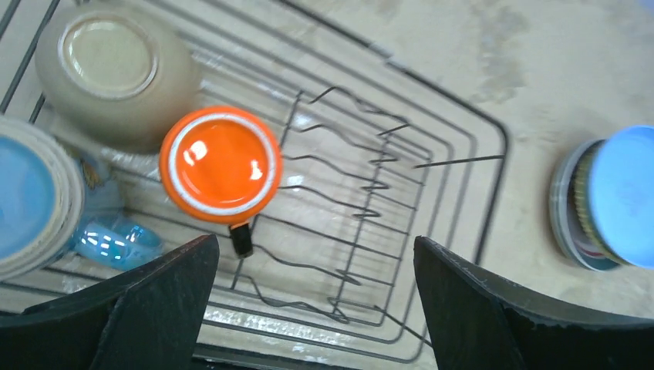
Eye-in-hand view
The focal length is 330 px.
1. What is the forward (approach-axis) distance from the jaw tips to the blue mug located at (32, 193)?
1.0 inches.
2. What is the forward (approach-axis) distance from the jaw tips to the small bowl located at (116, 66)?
5.1 inches.
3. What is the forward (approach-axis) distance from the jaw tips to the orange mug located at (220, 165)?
3.3 inches.
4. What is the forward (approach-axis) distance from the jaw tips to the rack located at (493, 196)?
8.4 inches.
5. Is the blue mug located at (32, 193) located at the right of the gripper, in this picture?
no
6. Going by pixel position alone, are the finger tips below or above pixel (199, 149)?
In the camera image, the finger tips are below pixel (199, 149).
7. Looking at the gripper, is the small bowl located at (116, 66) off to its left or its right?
For the small bowl located at (116, 66), it's left.
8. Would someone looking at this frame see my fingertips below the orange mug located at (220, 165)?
Yes.
